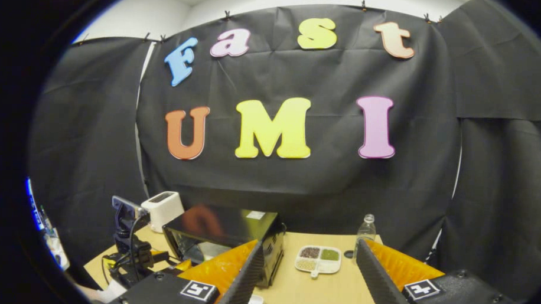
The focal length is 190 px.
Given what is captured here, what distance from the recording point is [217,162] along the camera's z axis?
0.89 metres

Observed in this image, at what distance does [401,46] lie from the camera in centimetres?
60.3

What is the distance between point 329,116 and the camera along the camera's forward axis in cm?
74.1

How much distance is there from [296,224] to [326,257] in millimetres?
287

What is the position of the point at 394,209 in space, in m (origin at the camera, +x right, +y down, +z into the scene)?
(0.550, 0.291, 0.675)

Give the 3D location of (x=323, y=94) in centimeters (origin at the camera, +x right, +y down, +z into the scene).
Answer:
(21.5, -27.9, 74.3)

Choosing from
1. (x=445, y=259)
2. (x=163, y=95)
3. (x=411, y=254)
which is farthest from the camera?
(x=163, y=95)

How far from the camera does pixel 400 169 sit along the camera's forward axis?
659 mm

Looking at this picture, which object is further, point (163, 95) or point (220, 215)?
point (163, 95)

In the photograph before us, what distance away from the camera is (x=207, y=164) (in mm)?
894

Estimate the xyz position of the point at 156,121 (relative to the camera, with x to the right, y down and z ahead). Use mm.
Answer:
(-676, -215, 938)

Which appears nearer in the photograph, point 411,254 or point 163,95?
point 411,254

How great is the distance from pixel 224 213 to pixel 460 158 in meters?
1.06

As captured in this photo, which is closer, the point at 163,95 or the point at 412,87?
the point at 412,87

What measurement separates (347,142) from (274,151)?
0.31 meters

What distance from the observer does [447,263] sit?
0.42m

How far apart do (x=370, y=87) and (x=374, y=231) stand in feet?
2.12

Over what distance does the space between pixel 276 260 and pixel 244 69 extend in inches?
35.31

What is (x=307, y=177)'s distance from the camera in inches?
30.55

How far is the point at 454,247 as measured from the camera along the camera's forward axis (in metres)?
0.43

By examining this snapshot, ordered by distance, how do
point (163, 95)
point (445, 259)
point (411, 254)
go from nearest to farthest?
point (445, 259), point (411, 254), point (163, 95)

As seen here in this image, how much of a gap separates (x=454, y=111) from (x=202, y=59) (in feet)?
4.22

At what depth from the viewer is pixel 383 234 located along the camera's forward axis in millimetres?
697
